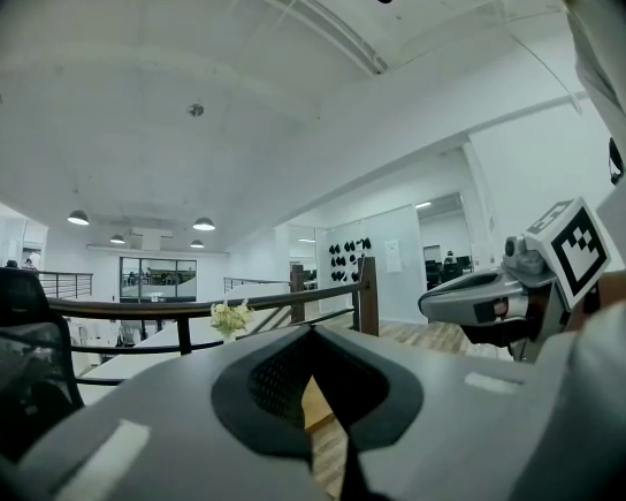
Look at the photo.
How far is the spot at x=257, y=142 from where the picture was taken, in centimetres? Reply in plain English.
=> Along the camera's viewing axis, the spot at x=257, y=142 is 262.9 centimetres out.
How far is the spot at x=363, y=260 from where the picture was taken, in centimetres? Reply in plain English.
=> Along the camera's viewing axis, the spot at x=363, y=260 is 179.5 centimetres out.
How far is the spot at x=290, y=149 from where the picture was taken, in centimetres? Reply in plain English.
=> Along the camera's viewing axis, the spot at x=290, y=149 is 281.0 centimetres out.
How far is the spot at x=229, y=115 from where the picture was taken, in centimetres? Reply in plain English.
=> Along the camera's viewing axis, the spot at x=229, y=115 is 199.8 centimetres out.
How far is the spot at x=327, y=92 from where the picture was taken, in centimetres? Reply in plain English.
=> Along the camera's viewing axis, the spot at x=327, y=92 is 201.8 centimetres out.
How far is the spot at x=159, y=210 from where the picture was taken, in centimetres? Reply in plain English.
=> Along the camera's viewing axis, the spot at x=159, y=210 is 394.0 centimetres out.
